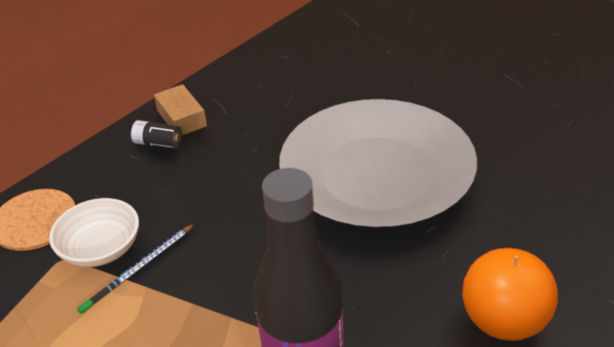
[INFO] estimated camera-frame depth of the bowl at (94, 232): 29.8 inches
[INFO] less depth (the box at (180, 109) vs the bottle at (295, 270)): The bottle
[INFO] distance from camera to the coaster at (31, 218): 30.6 inches
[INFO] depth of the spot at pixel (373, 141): 33.1 inches
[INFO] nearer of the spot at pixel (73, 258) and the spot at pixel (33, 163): The spot at pixel (73, 258)
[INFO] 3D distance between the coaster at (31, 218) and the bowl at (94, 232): 2.9 inches
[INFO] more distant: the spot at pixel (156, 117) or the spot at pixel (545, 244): The spot at pixel (156, 117)
